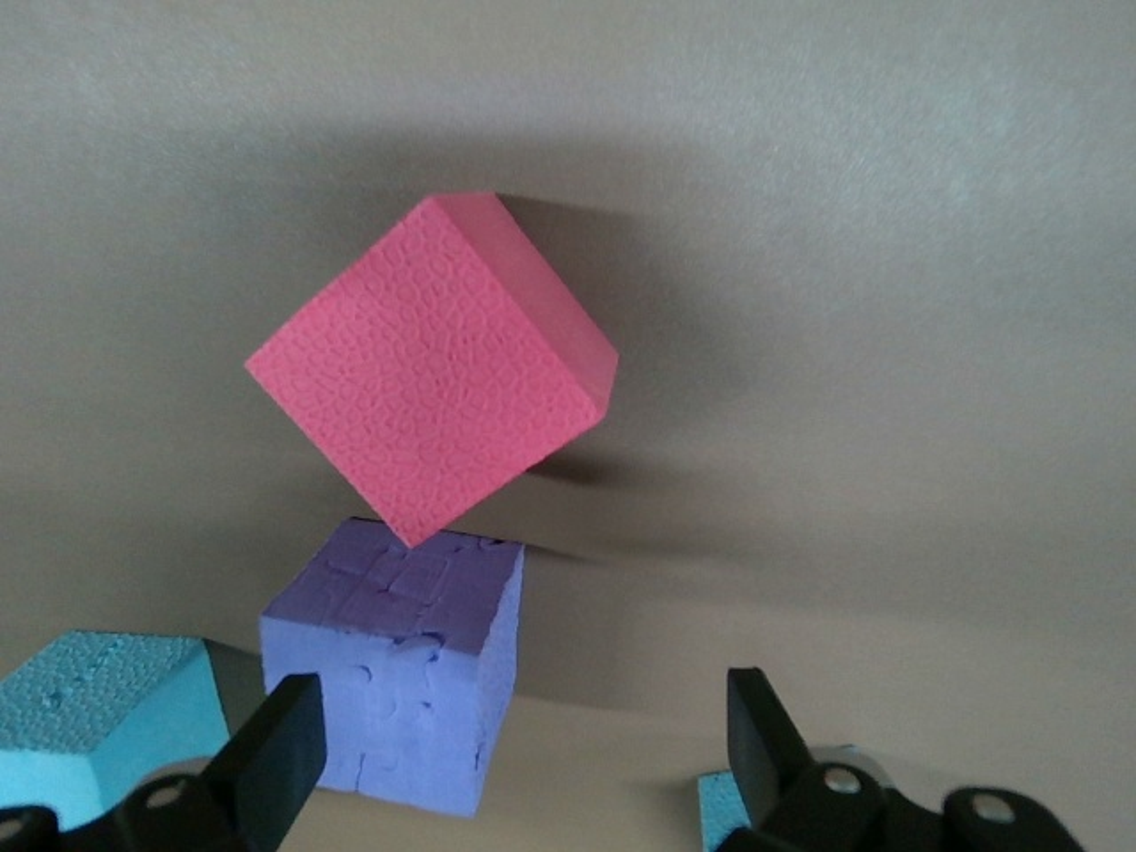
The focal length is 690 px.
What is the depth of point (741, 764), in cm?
13.6
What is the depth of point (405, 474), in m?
0.163
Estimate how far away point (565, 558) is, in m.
0.233
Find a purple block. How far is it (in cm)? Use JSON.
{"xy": [403, 631], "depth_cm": 18.7}
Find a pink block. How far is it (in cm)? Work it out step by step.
Location: (448, 362)
Edge pixels: (355, 265), (532, 464)
Apparent size = sqrt((532 - 355)^2 + (464 - 265)^2) = 266 px
True size: about 5.8 cm
Distance from the camera = focal length * true size / apparent size = 690 * 5.8 / 266 = 15.0 cm
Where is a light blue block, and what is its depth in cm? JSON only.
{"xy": [103, 709], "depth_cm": 23.1}
